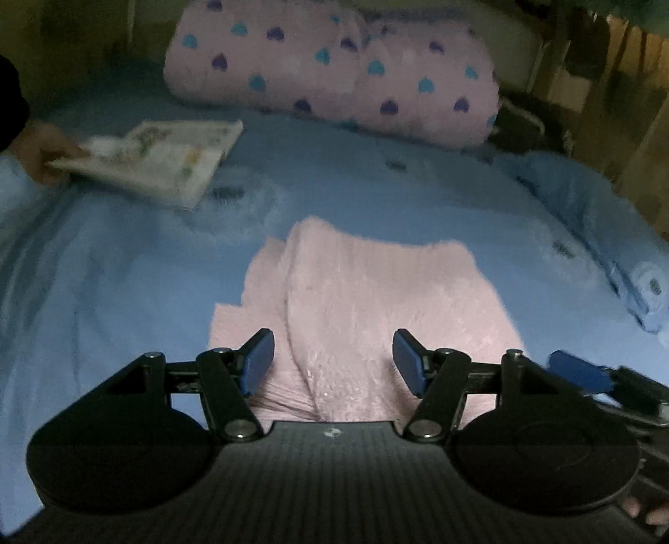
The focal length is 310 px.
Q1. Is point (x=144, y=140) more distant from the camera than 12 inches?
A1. Yes.

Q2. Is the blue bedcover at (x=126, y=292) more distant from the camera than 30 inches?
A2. No.

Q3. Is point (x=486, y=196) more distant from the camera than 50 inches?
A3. No.

